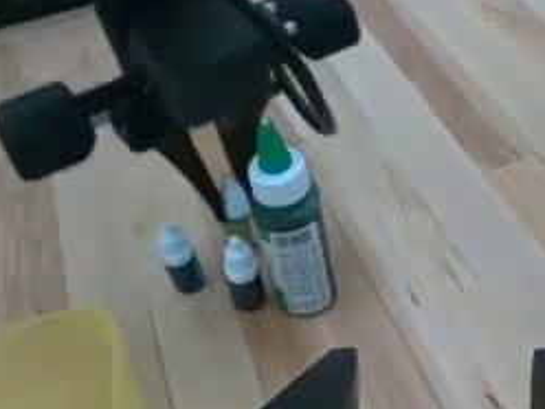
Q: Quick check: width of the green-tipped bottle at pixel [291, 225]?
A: approx. 3cm
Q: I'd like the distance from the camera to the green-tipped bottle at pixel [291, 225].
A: approx. 34cm
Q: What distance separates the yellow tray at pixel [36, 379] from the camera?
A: approx. 33cm
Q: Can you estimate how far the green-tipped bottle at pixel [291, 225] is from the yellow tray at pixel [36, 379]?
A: approx. 14cm
